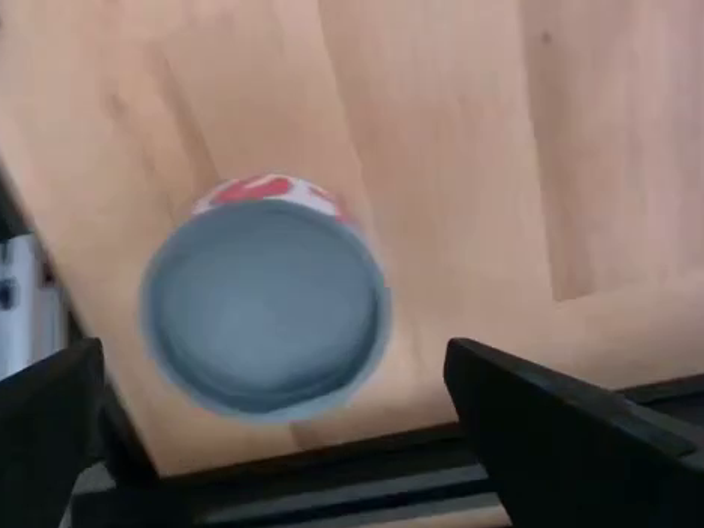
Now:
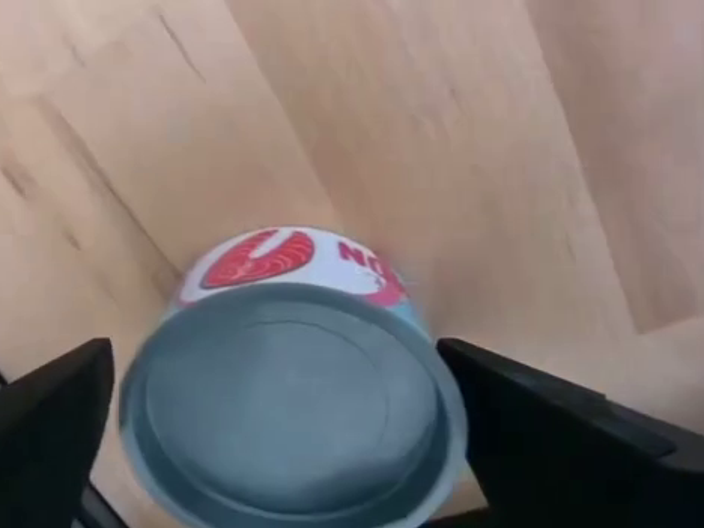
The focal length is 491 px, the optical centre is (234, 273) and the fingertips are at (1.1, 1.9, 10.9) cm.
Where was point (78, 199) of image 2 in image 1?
[162, 130]
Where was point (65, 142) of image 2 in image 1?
[163, 81]
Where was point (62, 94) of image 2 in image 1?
[171, 44]
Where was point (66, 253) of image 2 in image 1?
[140, 171]
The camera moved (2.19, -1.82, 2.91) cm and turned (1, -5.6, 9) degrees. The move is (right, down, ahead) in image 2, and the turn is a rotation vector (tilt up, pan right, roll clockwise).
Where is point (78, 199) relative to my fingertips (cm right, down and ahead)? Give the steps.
In image 1: (162, 130)
Lens distortion: small
Without the rotation = (162, 130) rotated by (-1, 5.6, -9) degrees = (190, 150)
Disparity in x = 190 - 78 = 112 px
Pixels from centre = 190 - 234 = -44 px
Depth = (focal length * move right - pixels from centre * move ahead) / disparity = (491 * 2.19 - (-44) * 2.91) / 112 = (1075.29 - (-128.04)) / 112 = 1203.33 / 112 = 10.7 cm
Right of the camera = (x - centre x) * depth / focal length = (78 - 234) * 10.7 / 491 = -3.4 cm
Down from the camera = (y - centre y) * depth / focal length = (199 - 273) * 10.7 / 491 = -1.6 cm
Offset = (right, down, depth) - fingertips = (-3.4, -1.6, 10.7) - (1.1, 1.9, 10.9) = (-4.5, -3.5, -0.2) cm
Is that point where the fingertips would close? no
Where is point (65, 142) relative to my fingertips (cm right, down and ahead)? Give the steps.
In image 1: (163, 81)
Lens distortion: small
Without the rotation = (163, 81) rotated by (-1, 5.6, -9) degrees = (184, 102)
Disparity in x = 184 - 65 = 119 px
Pixels from centre = 184 - 234 = -50 px
Depth = (focal length * move right - pixels from centre * move ahead) / disparity = (491 * 2.19 - (-50) * 2.91) / 119 = (1075.29 - (-145.5)) / 119 = 1220.79 / 119 = 10.3 cm
Right of the camera = (x - centre x) * depth / focal length = (65 - 234) * 10.3 / 491 = -3.5 cm
Down from the camera = (y - centre y) * depth / focal length = (142 - 273) * 10.3 / 491 = -2.7 cm
Offset = (right, down, depth) - fingertips = (-3.5, -2.7, 10.3) - (1.1, 1.9, 10.9) = (-4.6, -4.6, -0.6) cm
Is that point where the fingertips would close? no
